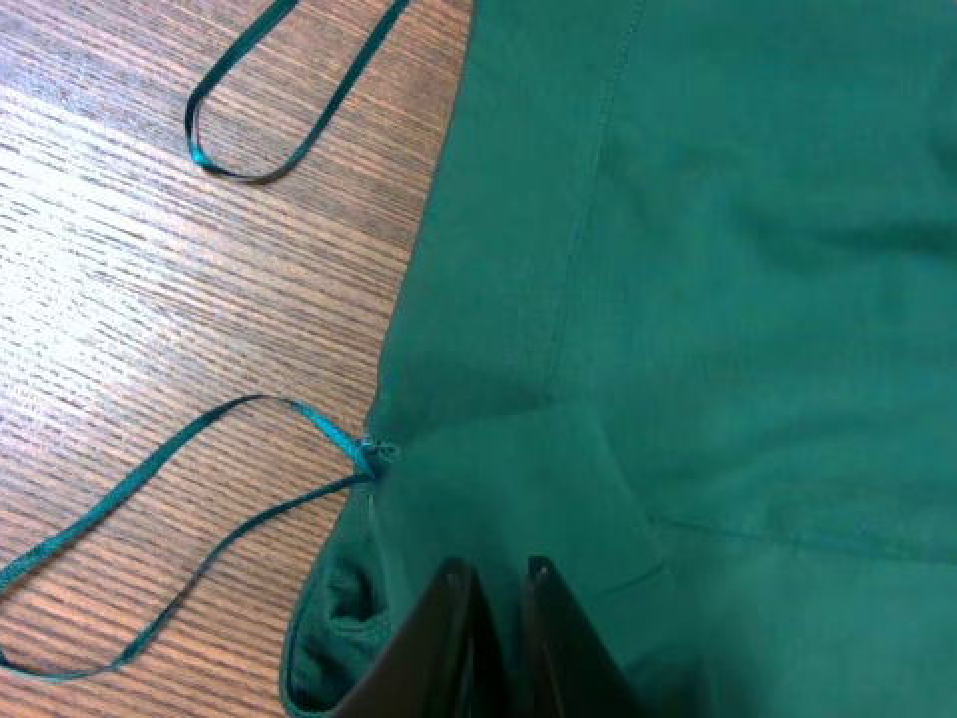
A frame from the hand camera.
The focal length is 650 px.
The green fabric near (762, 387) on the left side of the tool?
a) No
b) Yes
a)
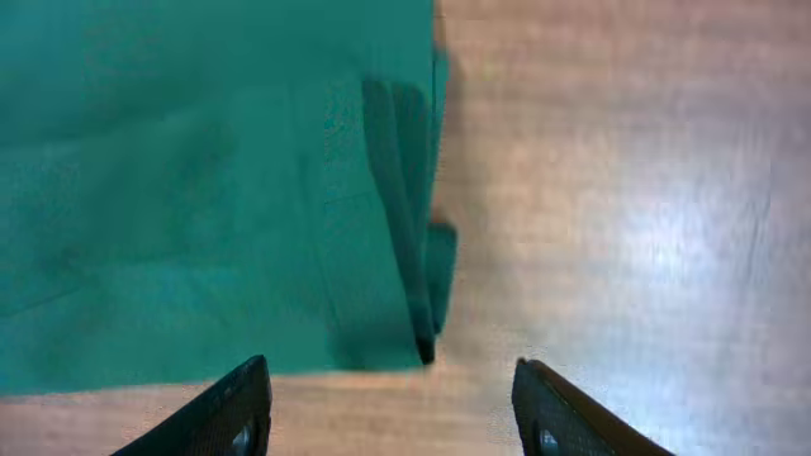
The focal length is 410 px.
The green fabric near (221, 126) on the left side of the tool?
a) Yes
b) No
a)
